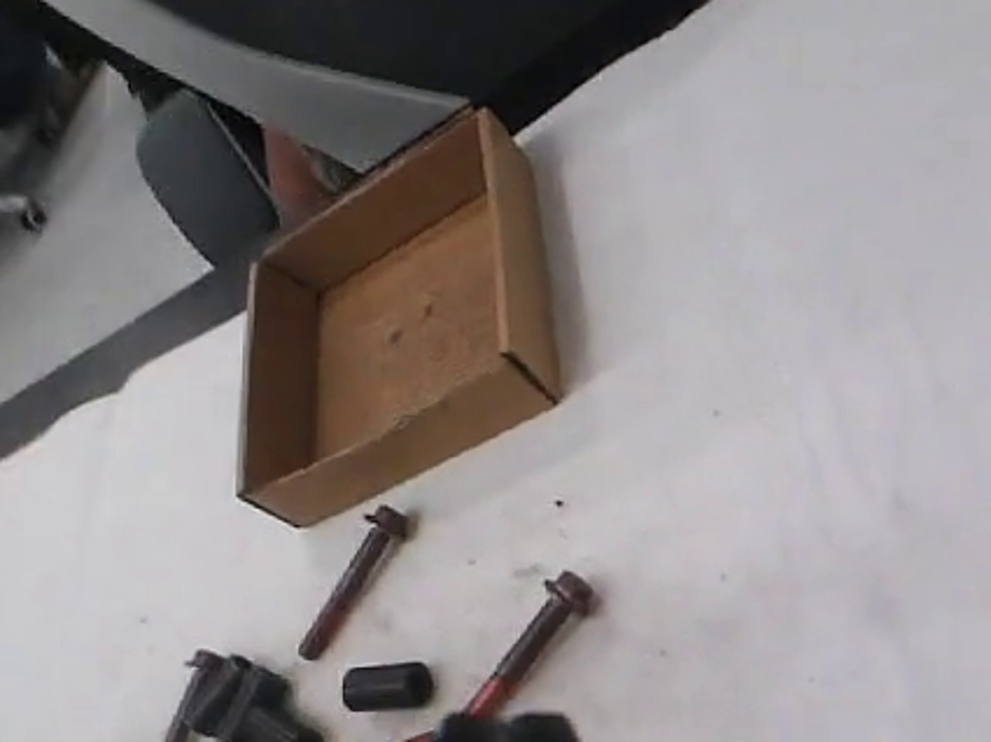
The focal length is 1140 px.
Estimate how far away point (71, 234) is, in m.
2.69
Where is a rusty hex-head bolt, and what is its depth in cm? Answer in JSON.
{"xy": [572, 600], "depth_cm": 40.8}
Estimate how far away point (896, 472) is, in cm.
36.6
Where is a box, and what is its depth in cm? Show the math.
Location: (402, 339)
Edges: (242, 394), (543, 243)
Apparent size = √((543 - 242)² + (394 - 243)²) = 337 px
Physical size ≈ 16.3 cm
Distance from the camera = focal length · physical size / apparent size = 1140 · 16.3 / 337 = 55.1 cm
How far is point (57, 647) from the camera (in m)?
0.62
